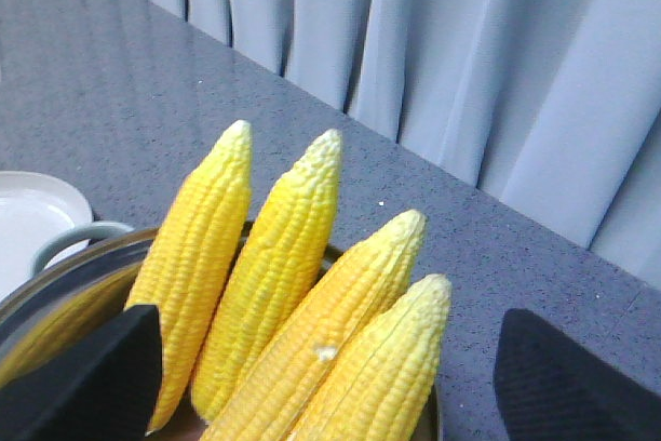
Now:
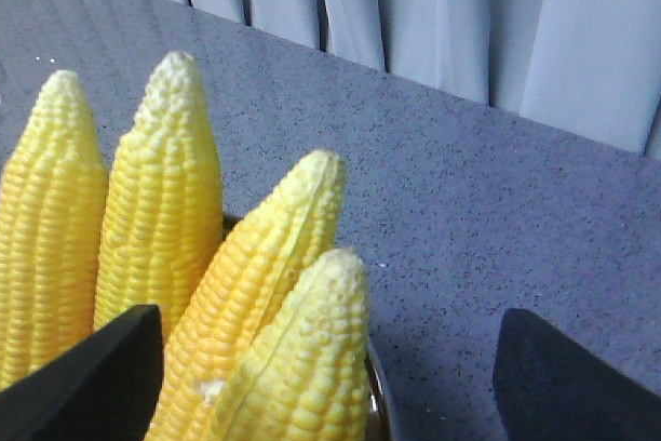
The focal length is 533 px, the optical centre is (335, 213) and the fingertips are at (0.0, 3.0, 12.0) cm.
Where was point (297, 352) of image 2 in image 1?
[410, 329]
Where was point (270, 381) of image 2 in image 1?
[392, 343]
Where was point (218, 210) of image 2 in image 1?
[328, 235]
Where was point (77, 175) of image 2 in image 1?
[239, 194]
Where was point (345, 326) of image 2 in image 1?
[438, 319]
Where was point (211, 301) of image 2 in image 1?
[332, 295]
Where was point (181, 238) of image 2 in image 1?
[308, 250]
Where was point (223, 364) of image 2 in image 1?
[335, 337]
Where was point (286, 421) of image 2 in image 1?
[399, 367]
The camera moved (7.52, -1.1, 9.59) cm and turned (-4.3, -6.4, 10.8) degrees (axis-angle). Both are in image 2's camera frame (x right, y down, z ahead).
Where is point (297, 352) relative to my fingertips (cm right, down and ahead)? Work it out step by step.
Same point in image 1: (410, 329)
Lens distortion: small
Without the rotation = (410, 329) rotated by (4.3, 6.4, -10.8) degrees = (487, 268)
Shift in x = 487 − 297 = 190 px
Pixels from centre = 487 − 335 = 152 px
Depth = (focal length × move right − pixels from centre × move ahead) / shift = (533 × 7.52 − 152 × 9.59) / 190 = (4008.16 − 1457.68) / 190 = 2550.48 / 190 = 13.4 cm
Right of the camera = (x − centre x) × depth / focal length = (297 − 335) × 13.4 / 533 = -1.0 cm
Down from the camera = (y − centre y) × depth / focal length = (352 − 213) × 13.4 / 533 = 3.5 cm
Offset = (right, down, depth) − fingertips = (-1.0, 3.5, 13.4) − (0.0, 3.0, 12.0) = (-1.0, 0.5, 1.4) cm
Between the fingers? maybe
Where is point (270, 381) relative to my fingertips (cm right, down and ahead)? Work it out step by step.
Same point in image 1: (392, 343)
Lens distortion: small
Without the rotation = (392, 343) rotated by (4.3, 6.4, -10.8) degrees = (472, 285)
Shift in x = 472 − 270 = 202 px
Pixels from centre = 472 − 335 = 137 px
Depth = (focal length × move right − pixels from centre × move ahead) / shift = (533 × 7.52 − 137 × 9.59) / 202 = (4008.16 − 1313.83) / 202 = 2694.33 / 202 = 13.3 cm
Right of the camera = (x − centre x) × depth / focal length = (270 − 335) × 13.3 / 533 = -1.6 cm
Down from the camera = (y − centre y) × depth / focal length = (381 − 213) × 13.3 / 533 = 4.2 cm
Offset = (right, down, depth) − fingertips = (-1.6, 4.2, 13.3) − (0.0, 3.0, 12.0) = (-1.6, 1.2, 1.3) cm
Between the fingers? maybe
